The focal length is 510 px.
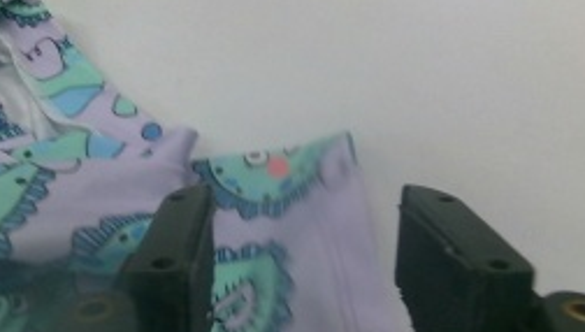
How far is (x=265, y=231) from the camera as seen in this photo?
171 millimetres

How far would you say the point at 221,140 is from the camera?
0.198 meters

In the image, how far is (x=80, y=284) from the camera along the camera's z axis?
129 millimetres

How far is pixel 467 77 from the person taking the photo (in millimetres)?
225

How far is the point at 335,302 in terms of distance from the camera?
15.4 centimetres

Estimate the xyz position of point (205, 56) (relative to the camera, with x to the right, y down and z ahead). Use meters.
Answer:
(-0.040, -0.050, 0.231)

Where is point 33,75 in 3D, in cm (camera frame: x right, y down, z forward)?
(-11.5, -4.0, 21.9)

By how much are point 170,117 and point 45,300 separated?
0.099m

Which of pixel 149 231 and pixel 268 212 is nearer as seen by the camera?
pixel 149 231

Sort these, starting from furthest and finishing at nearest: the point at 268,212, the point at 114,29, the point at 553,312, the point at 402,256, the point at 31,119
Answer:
the point at 114,29, the point at 31,119, the point at 268,212, the point at 402,256, the point at 553,312

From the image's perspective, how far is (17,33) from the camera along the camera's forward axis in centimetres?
23.4

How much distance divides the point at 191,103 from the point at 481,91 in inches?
4.82

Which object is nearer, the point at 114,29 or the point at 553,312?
the point at 553,312

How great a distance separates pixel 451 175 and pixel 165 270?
0.470 feet

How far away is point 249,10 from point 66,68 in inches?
3.62

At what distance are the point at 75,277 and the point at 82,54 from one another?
0.424 ft

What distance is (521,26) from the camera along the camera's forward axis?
0.816 ft

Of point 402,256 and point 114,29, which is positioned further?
point 114,29

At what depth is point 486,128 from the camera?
20.6 cm

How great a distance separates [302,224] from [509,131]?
9.5 cm

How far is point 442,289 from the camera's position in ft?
0.268

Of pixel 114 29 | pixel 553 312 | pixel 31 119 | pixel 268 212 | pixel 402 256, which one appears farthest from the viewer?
pixel 114 29

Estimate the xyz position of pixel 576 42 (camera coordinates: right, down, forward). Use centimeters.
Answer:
(13.0, -5.6, 24.1)
